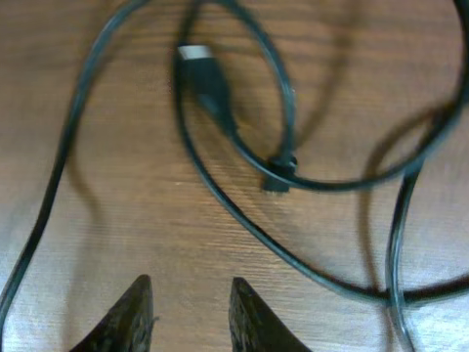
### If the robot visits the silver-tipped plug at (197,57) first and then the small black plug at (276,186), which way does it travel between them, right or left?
right

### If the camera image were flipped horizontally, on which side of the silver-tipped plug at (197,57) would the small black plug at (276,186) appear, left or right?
left

